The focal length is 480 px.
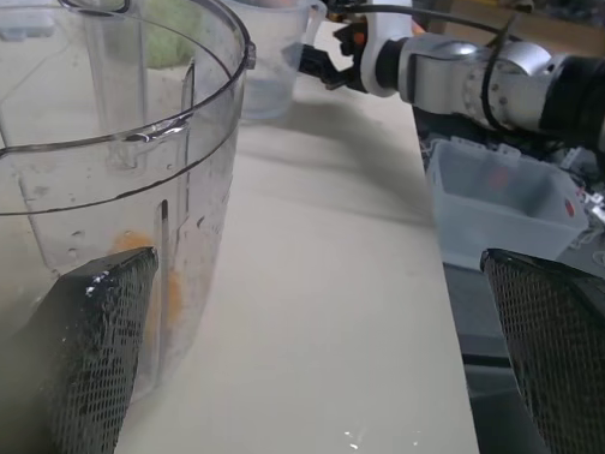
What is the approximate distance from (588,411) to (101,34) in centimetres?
20.8

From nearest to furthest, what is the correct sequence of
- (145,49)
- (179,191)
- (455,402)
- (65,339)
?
(65,339)
(179,191)
(145,49)
(455,402)

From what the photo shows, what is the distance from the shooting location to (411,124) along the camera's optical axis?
1.602 feet

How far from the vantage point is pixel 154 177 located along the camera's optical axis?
122 mm

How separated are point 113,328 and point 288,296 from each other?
9.15 inches

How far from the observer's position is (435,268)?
0.34 metres

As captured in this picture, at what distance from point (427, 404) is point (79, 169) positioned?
0.23m

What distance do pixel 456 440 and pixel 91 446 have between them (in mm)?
234

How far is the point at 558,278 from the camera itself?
0.08 metres

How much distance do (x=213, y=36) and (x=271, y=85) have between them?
257mm

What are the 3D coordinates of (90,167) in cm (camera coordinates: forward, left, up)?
(10.6, 4.9, 1.4)

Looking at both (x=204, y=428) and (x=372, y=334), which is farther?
(x=372, y=334)

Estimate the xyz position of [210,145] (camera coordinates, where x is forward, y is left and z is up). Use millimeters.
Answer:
(134, 27, 23)

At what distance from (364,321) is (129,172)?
214 mm

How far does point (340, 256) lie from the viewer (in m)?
0.34

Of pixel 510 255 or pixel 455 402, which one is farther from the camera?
pixel 455 402

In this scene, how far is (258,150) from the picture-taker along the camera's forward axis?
40.4 cm

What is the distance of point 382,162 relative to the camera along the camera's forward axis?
42.8 centimetres

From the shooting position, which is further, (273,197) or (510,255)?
(273,197)

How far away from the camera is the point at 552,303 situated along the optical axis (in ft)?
0.26

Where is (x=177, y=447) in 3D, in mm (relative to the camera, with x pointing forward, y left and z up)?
(223, 61, -106)

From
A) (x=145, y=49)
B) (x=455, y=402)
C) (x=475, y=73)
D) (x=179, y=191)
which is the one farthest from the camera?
(x=475, y=73)

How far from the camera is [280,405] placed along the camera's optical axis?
24.8 centimetres
